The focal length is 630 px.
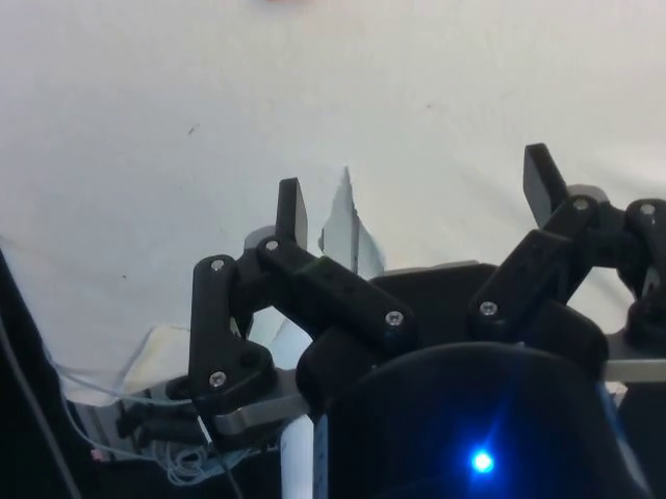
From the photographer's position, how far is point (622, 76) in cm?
60.6

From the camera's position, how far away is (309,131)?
619 mm

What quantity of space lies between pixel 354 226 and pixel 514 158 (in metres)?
0.18

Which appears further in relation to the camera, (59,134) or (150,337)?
(150,337)

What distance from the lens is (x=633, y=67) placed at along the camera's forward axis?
1.969 ft

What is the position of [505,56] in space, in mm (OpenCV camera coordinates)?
(156, -187, 584)

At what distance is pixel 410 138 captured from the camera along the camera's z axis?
633 mm

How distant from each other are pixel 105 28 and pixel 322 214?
275mm

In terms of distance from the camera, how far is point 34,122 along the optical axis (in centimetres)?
58.9

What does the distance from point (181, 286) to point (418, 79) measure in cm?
36.0

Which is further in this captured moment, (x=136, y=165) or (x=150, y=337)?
(x=150, y=337)

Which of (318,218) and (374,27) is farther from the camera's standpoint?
(318,218)

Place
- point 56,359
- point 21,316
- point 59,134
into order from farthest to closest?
point 56,359, point 21,316, point 59,134

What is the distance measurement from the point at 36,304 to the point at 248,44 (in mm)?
409

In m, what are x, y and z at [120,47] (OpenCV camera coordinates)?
(-0.185, -0.184, 0.548)

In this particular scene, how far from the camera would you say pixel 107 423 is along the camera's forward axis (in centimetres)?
90.4

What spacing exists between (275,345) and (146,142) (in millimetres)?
292

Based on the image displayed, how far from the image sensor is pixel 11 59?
21.58 inches

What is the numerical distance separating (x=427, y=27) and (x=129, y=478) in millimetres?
791

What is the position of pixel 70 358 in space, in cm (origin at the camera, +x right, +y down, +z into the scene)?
(-33.7, 12.4, 81.1)

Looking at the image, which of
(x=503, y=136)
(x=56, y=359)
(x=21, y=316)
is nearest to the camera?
(x=503, y=136)

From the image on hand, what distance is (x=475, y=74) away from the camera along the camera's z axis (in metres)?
0.59

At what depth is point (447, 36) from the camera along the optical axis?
56.7cm
